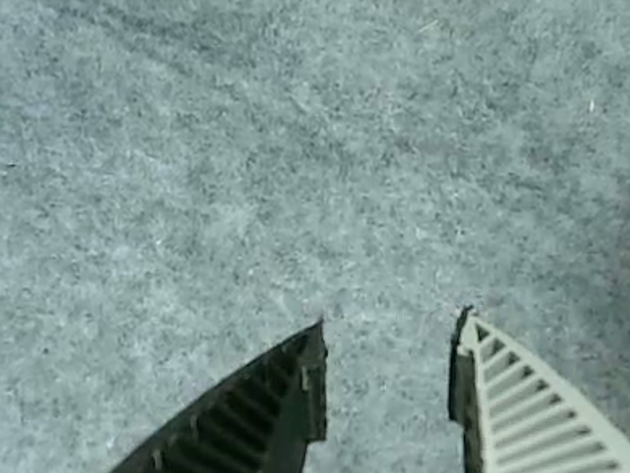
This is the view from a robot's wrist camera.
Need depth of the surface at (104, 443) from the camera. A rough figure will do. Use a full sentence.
Relative to the camera, the surface at (104, 443) sits at a depth of 17 cm.
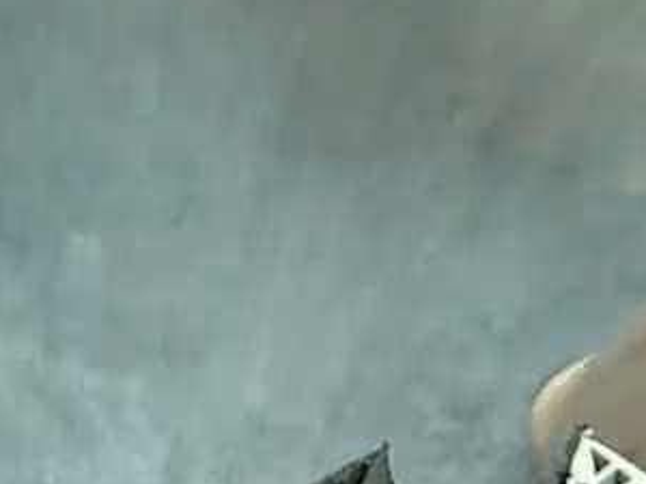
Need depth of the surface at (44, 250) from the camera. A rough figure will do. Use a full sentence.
Relative to the camera, the surface at (44, 250) sits at a depth of 29 cm.
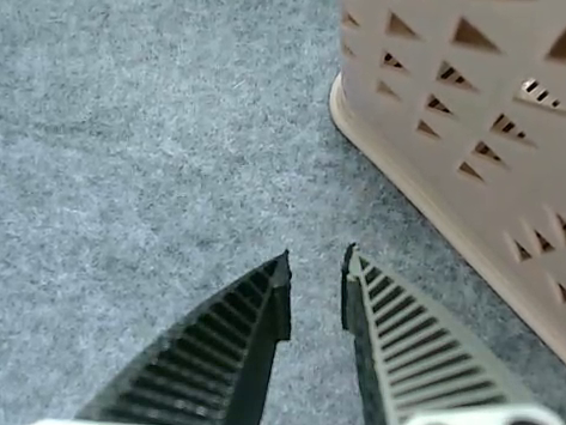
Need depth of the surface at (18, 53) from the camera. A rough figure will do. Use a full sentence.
Relative to the camera, the surface at (18, 53) sits at a depth of 21 cm.
